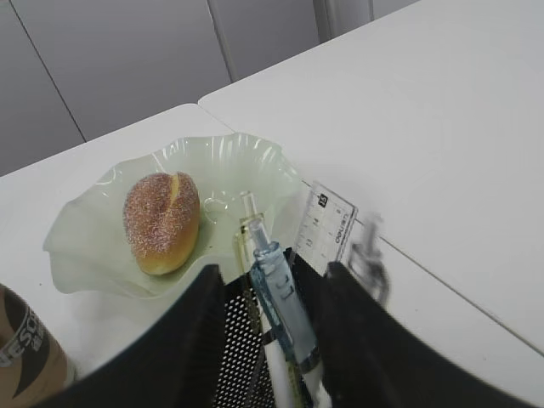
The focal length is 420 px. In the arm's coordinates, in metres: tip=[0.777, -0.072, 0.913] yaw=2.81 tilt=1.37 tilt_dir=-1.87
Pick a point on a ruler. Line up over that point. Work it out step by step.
Ruler: pixel (329, 216)
Where the gripper would land: (298, 393)
Error right in the image: about 0.022 m
Error up in the image: about 0.046 m
Image right, in the arm's axes = (cos(yaw), sin(yaw)) = (cos(2.81), sin(2.81)) = (-0.946, 0.326)
Image up, in the arm's axes = (-sin(yaw), cos(yaw)) = (-0.326, -0.946)
Move = error right * image right + error up * image up = 0.022 * (-0.946, 0.326) + 0.046 * (-0.326, -0.946) = (-0.036, -0.036) m
New position = tip + move = (0.777, -0.072) + (-0.036, -0.036) = (0.741, -0.108) m
Distance to move = sqrt((-0.036)^2 + (-0.036)^2) = 0.051 m
Lined up before the move (within 0.02 m)? 0.051 >= 0.02, so no
